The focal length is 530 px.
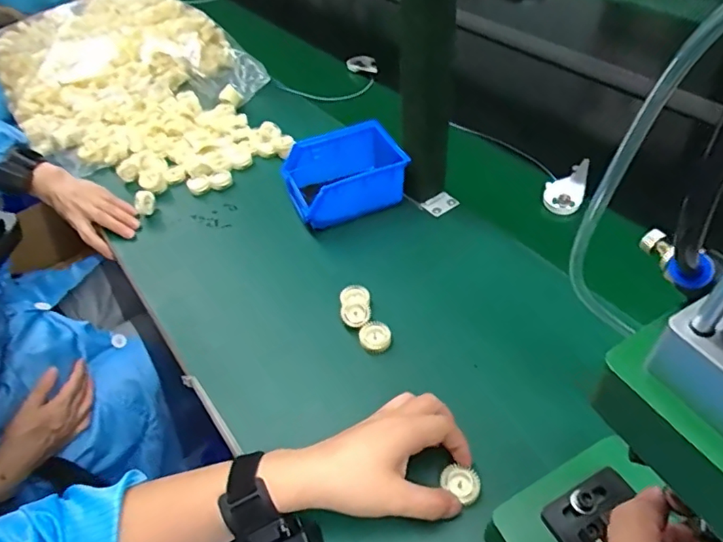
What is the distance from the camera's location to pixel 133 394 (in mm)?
760

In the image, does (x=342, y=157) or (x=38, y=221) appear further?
(x=38, y=221)

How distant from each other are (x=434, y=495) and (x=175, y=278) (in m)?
0.394

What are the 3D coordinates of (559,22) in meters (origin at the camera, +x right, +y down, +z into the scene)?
(0.566, -0.714, 1.514)

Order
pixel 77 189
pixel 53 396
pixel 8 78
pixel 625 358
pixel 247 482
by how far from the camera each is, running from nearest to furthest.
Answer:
pixel 625 358 → pixel 247 482 → pixel 53 396 → pixel 77 189 → pixel 8 78

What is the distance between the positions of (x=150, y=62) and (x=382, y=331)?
0.636 meters

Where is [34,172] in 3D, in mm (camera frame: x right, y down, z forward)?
(-442, -133, 701)

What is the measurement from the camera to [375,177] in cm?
63.4

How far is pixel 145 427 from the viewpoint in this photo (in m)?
0.765

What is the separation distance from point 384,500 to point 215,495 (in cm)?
12.4

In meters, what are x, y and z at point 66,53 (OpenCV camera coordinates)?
(-0.508, -0.374, 0.891)

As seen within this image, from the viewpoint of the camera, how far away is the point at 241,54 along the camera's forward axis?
0.950 meters

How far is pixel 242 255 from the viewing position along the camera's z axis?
668 mm

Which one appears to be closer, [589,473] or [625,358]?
[625,358]

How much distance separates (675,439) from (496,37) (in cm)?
75.5

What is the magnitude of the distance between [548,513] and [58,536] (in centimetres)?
33.8

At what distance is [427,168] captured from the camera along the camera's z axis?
657 mm

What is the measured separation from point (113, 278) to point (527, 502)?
2.343ft

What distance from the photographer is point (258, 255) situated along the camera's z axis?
670 mm

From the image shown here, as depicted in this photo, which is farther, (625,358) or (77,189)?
(77,189)

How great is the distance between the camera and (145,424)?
0.765 metres

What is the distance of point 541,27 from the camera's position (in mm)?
1533

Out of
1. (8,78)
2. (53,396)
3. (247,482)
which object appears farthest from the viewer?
(8,78)
